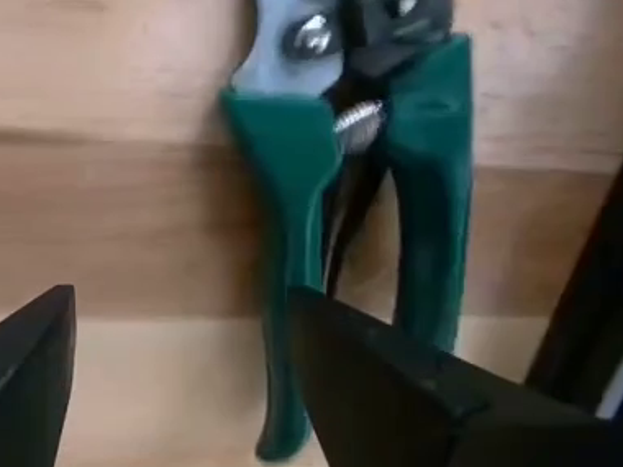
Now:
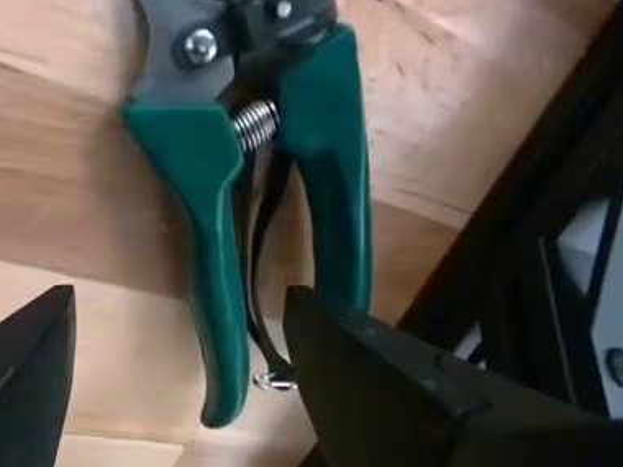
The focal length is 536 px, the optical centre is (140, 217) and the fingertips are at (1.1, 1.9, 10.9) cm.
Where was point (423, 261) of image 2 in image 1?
[578, 219]
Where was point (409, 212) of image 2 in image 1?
[544, 170]
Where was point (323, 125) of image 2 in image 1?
[430, 130]
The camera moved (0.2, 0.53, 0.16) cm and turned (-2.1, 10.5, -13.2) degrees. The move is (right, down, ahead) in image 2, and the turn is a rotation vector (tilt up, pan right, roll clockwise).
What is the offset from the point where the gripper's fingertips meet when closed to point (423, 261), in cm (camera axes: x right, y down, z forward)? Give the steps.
In image 1: (578, 219)
Lens distortion: small
Corrected for the turn = (578, 219) rotated by (2.1, -10.5, 13.2) degrees = (426, 278)
Disparity in y = 278 - 261 = 17 px
Pixels from centre = 278 - 217 = 61 px
Depth = (focal length × move down - pixels from centre × move ahead) / disparity = (536 × 0.53 - 61 × 0.16) / 17 = (284.08 - 9.76) / 17 = 274.32 / 17 = 16.1 cm
Right of the camera = (x - centre x) × depth / focal length = (423 - 140) × 16.1 / 536 = 8.5 cm
Down from the camera = (y - centre y) × depth / focal length = (261 - 217) × 16.1 / 536 = 1.3 cm
From the fingertips = (right, down, depth) - fingertips = (8.5, 1.3, 16.1) - (1.1, 1.9, 10.9) = (7.4, -0.6, 5.2) cm
If I closed now, would that point be between the fingertips? no
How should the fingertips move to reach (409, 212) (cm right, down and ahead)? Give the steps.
In image 1: (544, 170)
Lens distortion: small
Corrected for the turn = (544, 170) rotated by (2.1, -10.5, 13.2) degrees = (410, 230)
Disparity in y = 230 - 212 = 18 px
Pixels from centre = 230 - 217 = 13 px
Depth = (focal length × move down - pixels from centre × move ahead) / disparity = (536 × 0.53 - 13 × 0.16) / 18 = (284.08 - 2.08) / 18 = 282 / 18 = 15.7 cm
Right of the camera = (x - centre x) × depth / focal length = (409 - 140) × 15.7 / 536 = 7.9 cm
Down from the camera = (y - centre y) × depth / focal length = (212 - 217) × 15.7 / 536 = -0.1 cm
From the fingertips = (right, down, depth) - fingertips = (7.9, -0.1, 15.7) - (1.1, 1.9, 10.9) = (6.8, -2.0, 4.8) cm
If I closed now, would that point be between the fingertips? no
